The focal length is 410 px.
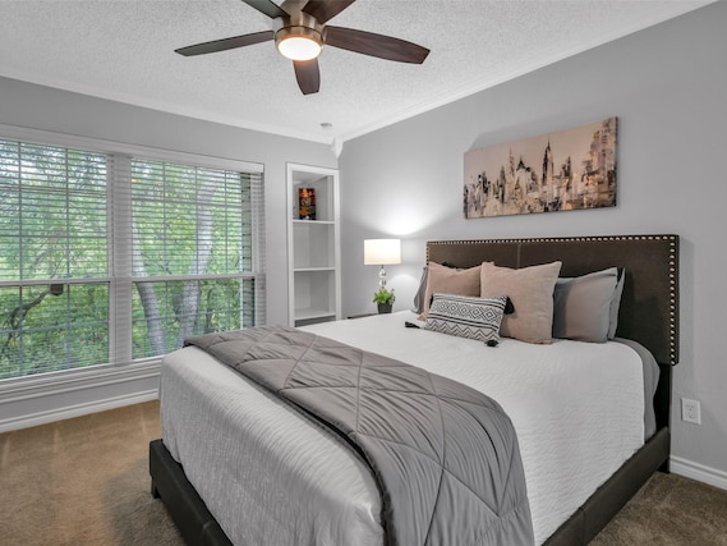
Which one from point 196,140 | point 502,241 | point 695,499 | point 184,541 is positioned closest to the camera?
point 184,541

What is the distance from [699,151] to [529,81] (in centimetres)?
115

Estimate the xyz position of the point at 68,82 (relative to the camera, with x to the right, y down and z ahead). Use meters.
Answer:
(-2.17, -1.40, 2.99)

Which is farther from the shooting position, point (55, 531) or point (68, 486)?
point (68, 486)

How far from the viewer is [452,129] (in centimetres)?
340

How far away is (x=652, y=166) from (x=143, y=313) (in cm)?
376

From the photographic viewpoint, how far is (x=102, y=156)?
10.6 ft

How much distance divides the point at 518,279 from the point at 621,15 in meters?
1.54

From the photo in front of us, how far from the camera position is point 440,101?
3462 millimetres

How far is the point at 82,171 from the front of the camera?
3.13 metres

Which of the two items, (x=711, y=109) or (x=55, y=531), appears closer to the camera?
(x=55, y=531)

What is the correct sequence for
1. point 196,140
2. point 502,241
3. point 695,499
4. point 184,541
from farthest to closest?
point 196,140 > point 502,241 > point 695,499 > point 184,541

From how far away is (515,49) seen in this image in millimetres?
2651

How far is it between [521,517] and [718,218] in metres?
1.90

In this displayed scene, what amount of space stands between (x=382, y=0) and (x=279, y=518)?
2.33 meters

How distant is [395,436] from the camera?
3.51ft

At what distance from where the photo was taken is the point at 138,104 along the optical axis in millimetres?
3336

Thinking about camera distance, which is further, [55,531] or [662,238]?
[662,238]

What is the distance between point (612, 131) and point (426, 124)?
5.11 feet

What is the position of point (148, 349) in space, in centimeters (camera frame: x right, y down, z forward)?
(-184, 66, 349)

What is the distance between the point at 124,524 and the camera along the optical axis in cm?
183

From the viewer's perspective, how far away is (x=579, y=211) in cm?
265

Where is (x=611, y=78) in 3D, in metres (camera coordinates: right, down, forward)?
(1.47, -1.15, 2.49)
